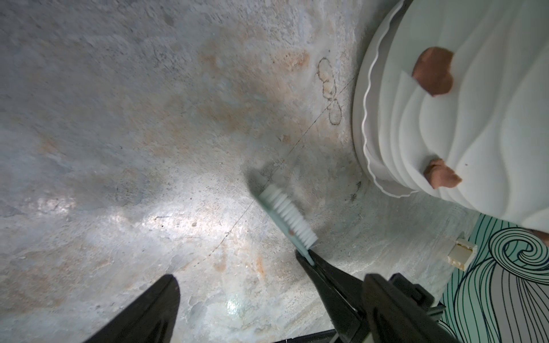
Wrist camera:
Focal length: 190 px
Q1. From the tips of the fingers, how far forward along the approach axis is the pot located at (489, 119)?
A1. 0.052 m

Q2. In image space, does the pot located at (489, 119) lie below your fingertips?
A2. no

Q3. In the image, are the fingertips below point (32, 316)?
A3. no

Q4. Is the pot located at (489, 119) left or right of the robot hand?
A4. right

